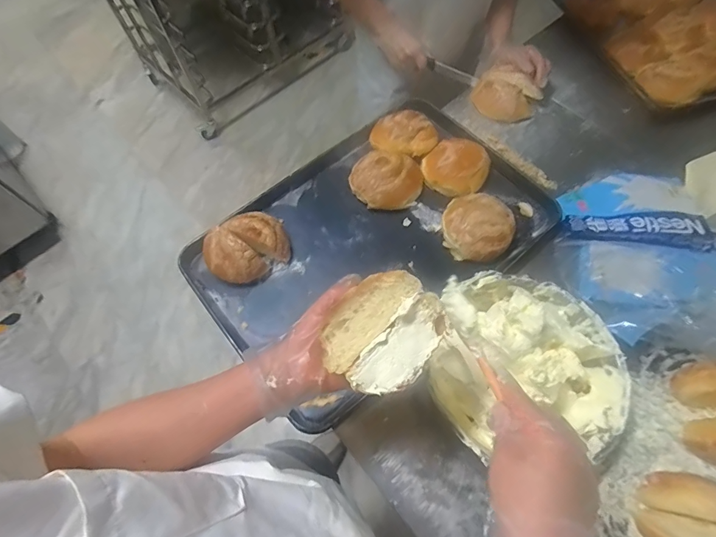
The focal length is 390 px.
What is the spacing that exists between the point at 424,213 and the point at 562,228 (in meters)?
0.246

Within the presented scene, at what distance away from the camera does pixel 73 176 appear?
170.4 centimetres

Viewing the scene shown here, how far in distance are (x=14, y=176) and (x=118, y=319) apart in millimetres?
844

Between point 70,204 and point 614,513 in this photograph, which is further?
point 70,204

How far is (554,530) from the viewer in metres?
0.257

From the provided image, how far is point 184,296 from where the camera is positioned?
1.555 m

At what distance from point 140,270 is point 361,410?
131.9 centimetres

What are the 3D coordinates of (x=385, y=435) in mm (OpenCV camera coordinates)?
(41, 248, 587)

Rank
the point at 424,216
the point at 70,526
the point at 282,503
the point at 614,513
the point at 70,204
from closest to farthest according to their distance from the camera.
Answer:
the point at 70,526 < the point at 282,503 < the point at 614,513 < the point at 424,216 < the point at 70,204

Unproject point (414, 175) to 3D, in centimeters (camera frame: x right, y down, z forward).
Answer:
(10.5, -17.4, 73.6)

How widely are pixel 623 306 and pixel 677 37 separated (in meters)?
0.715

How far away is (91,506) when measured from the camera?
0.205 m

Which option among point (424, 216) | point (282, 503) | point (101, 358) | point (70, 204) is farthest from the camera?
point (70, 204)

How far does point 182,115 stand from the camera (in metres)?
1.836

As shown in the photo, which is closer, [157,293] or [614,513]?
[614,513]

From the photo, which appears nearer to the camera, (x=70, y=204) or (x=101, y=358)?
(x=101, y=358)

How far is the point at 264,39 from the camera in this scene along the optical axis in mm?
1881

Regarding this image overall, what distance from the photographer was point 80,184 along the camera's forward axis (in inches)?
66.28

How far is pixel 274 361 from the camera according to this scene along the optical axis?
1.319ft

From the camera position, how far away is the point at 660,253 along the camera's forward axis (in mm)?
674

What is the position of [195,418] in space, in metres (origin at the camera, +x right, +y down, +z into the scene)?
(-0.155, 0.144, 0.377)

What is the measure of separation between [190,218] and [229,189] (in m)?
0.221

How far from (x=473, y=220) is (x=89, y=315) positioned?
1.461m
